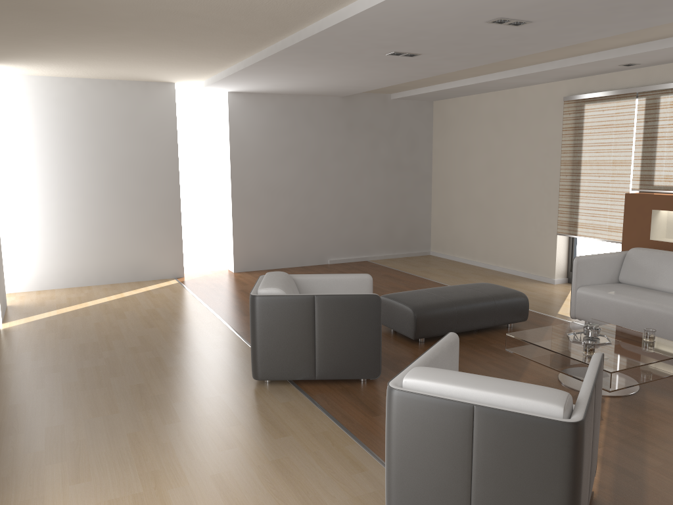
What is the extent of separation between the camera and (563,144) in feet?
23.3

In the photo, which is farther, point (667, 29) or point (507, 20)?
point (667, 29)

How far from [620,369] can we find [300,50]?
3.53m

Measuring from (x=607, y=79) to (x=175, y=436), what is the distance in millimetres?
5873

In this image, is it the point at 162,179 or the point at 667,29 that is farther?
the point at 162,179

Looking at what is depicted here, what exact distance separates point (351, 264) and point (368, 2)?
218 inches

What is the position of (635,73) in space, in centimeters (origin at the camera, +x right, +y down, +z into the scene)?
(318, -190, 620)

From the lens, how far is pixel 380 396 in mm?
3906

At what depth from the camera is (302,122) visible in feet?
27.8

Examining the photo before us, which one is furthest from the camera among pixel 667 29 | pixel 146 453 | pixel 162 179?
pixel 162 179

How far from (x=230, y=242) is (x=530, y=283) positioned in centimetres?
415

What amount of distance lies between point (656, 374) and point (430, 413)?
2.30 m

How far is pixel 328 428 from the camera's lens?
3.45 m

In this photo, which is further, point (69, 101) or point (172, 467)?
point (69, 101)

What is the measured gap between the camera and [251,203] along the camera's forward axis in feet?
27.2

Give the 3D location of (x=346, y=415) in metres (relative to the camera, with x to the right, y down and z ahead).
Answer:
(0.06, 1.01, 3.63)

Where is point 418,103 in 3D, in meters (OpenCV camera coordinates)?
(1.31, -2.38, 9.30)

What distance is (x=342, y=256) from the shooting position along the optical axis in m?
9.07

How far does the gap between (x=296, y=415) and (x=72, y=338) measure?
8.84ft

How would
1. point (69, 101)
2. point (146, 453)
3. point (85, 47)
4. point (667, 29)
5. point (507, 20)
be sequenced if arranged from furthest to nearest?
point (69, 101) > point (85, 47) > point (667, 29) > point (507, 20) > point (146, 453)

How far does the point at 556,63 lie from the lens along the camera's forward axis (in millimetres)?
6131

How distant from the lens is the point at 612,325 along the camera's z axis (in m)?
4.47

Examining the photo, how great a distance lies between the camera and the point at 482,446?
2.18m
